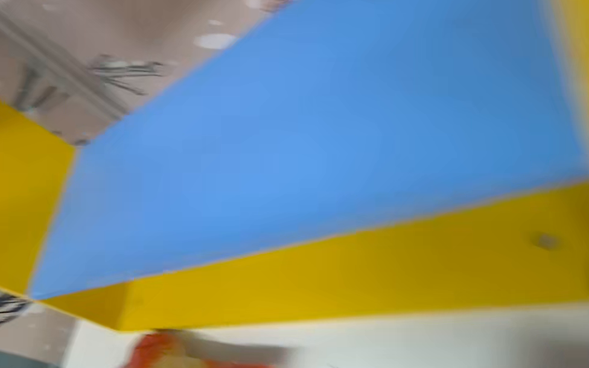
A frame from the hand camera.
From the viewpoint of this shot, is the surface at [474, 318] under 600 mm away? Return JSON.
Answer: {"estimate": true}
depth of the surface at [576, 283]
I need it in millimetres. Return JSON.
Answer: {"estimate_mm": 275}
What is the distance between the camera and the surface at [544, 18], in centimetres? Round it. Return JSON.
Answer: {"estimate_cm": 21}
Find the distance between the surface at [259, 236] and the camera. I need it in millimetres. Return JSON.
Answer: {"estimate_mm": 244}
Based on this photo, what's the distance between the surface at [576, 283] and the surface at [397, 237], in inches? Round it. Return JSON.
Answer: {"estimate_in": 4}
